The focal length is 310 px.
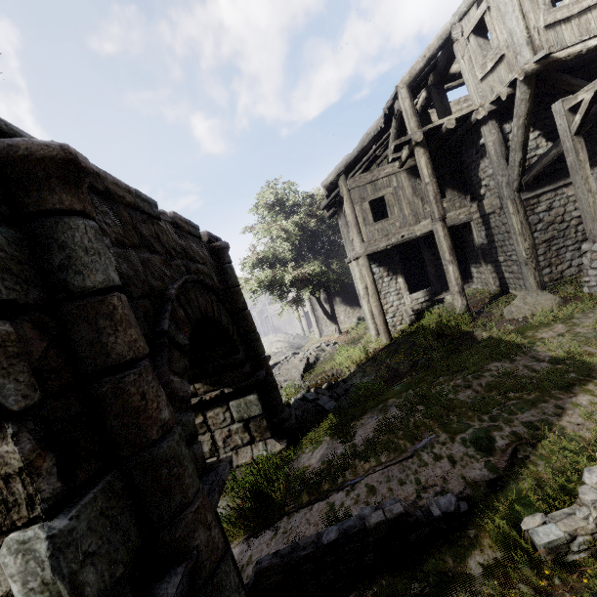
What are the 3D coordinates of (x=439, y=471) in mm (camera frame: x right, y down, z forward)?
(1958, 2406, 4266)

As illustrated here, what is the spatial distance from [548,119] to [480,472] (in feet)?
36.6

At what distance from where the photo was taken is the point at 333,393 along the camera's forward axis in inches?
410

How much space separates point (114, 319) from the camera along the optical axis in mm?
2516

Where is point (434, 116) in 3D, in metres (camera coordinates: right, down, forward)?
(7.22, -9.60, 16.63)

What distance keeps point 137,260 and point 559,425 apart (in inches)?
228

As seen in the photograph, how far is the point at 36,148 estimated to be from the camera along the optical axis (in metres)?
2.34

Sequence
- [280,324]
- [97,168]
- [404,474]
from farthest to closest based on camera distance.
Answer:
1. [280,324]
2. [404,474]
3. [97,168]

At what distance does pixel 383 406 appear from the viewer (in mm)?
6927

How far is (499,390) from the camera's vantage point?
17.7 ft

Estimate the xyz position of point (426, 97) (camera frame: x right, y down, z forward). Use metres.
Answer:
(5.43, -8.49, 13.29)

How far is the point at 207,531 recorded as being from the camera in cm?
268

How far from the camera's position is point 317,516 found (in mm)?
4697

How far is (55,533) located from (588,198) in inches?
431

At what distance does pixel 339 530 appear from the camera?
3392mm

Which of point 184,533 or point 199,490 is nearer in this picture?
point 184,533

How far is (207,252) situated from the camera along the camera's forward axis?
24.3ft

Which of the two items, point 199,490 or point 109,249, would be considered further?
point 109,249

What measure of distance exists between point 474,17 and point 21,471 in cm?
1327

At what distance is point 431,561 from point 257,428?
4904 mm

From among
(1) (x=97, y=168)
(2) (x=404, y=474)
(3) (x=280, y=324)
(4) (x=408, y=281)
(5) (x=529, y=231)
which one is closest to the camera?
(1) (x=97, y=168)

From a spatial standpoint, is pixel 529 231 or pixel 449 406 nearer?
pixel 449 406

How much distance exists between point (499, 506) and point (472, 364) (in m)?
3.52
